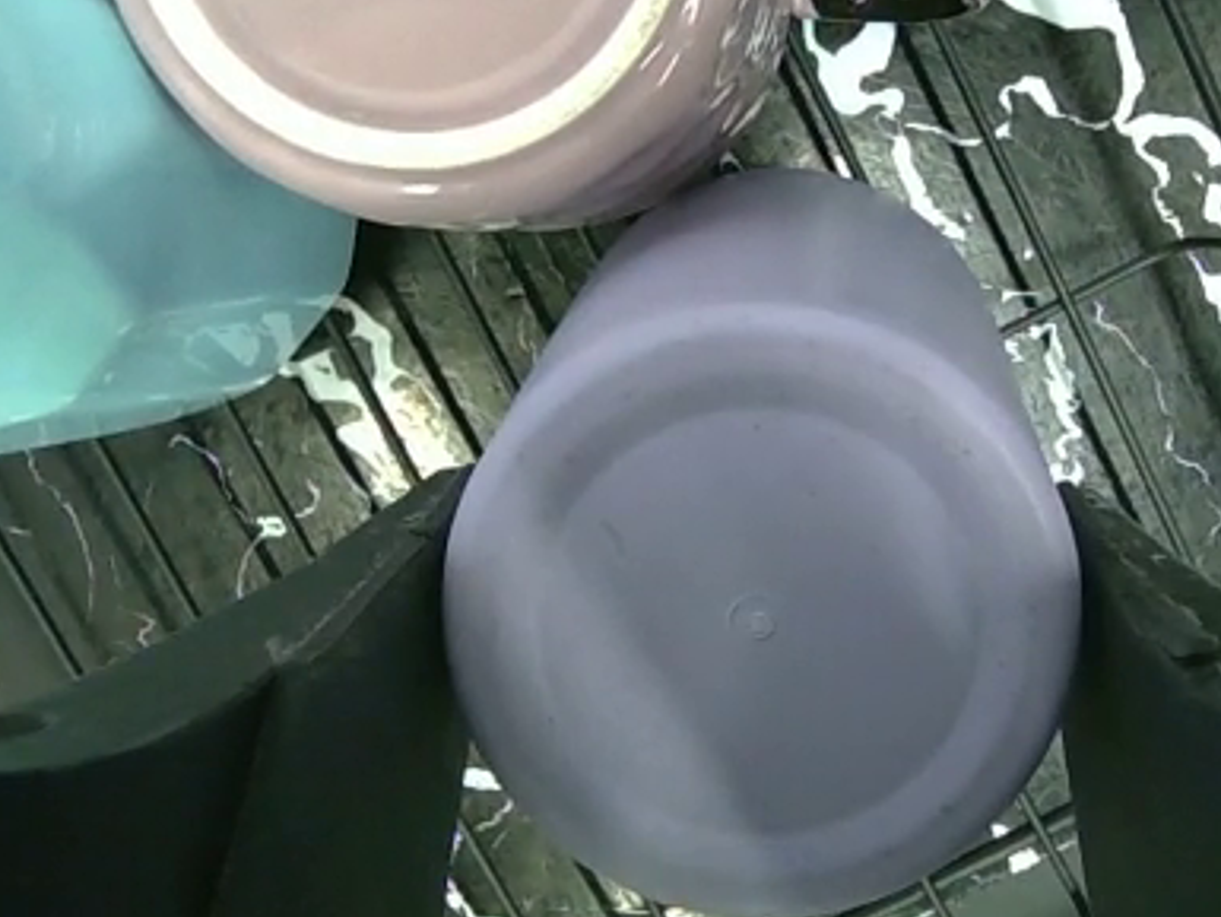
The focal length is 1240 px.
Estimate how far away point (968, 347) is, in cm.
12.2
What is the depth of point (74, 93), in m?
0.144
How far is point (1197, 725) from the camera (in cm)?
9.3
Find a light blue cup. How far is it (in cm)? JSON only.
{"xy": [23, 258], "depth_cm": 13.8}
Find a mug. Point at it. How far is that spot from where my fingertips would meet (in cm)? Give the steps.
Where the fingertips would meet: at (778, 509), depth ≈ 14.9 cm
Mug: at (765, 560), depth ≈ 11.4 cm
Forward = object depth − fingertip depth = 11.4 − 14.9 = -3.5 cm
Right of the fingertips ≈ -0.1 cm
Down from the fingertips ≈ 0.0 cm
Straight-line distance = √(forward² + right² + down²) = √((-3.5)² + (-0.1)² + 0.0²) = 3.5 cm
